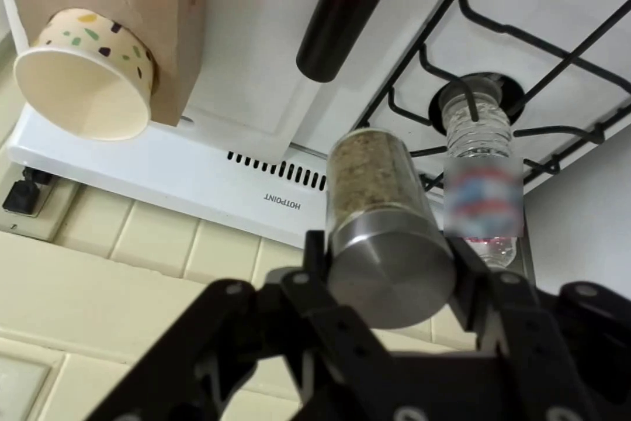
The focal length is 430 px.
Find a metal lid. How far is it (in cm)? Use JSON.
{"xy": [392, 273], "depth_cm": 14.4}
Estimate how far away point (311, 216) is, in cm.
52.4
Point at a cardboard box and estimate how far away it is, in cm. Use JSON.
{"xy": [164, 22], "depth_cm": 28.0}
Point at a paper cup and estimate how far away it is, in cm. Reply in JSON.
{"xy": [86, 68], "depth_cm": 27.6}
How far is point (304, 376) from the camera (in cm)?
10.7
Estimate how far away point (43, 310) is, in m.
0.445
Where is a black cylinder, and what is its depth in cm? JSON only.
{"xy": [335, 44], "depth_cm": 32.9}
